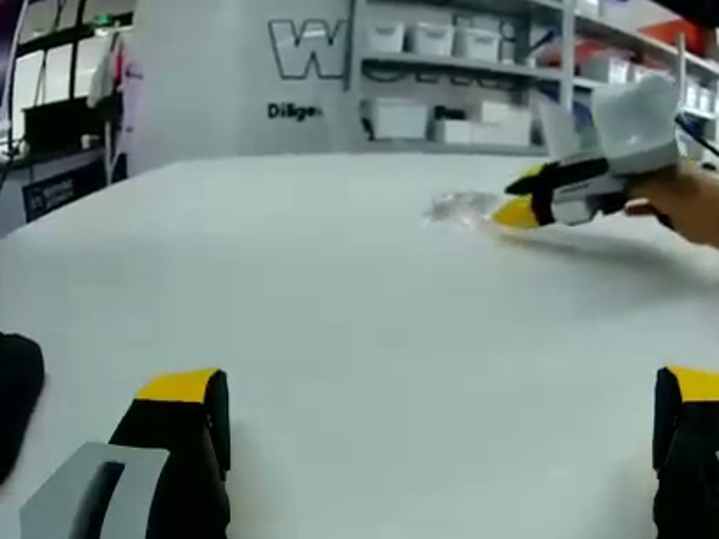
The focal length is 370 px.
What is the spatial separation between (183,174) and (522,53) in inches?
124.13

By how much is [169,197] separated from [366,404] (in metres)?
0.498

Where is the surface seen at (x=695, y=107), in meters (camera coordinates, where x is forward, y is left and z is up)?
(2.590, -3.637, 1.698)

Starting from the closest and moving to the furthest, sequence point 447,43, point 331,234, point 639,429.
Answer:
1. point 639,429
2. point 331,234
3. point 447,43

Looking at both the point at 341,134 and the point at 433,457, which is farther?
the point at 341,134

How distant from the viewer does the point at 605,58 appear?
2353 millimetres

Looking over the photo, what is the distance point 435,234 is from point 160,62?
2.613 meters

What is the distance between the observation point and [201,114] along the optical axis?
230.2 centimetres

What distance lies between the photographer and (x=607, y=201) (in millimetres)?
262

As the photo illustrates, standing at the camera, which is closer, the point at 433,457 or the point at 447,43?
the point at 433,457

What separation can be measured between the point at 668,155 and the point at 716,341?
0.148 m

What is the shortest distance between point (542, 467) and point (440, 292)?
14.7cm

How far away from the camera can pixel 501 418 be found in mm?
135

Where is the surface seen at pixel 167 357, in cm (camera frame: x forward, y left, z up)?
(17.4, 10.1, -4.8)

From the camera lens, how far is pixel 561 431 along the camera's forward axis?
12.2 centimetres

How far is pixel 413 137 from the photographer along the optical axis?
2.447m

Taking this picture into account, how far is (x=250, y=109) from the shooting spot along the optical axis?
245.9 cm

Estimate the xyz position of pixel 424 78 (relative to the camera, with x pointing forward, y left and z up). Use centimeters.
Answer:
(264.3, -46.9, 149.9)

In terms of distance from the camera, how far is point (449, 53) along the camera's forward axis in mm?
2158

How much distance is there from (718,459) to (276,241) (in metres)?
0.337

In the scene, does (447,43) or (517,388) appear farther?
(447,43)

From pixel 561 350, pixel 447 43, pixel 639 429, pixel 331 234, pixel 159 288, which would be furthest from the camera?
pixel 447 43

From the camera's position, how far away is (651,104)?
0.192m
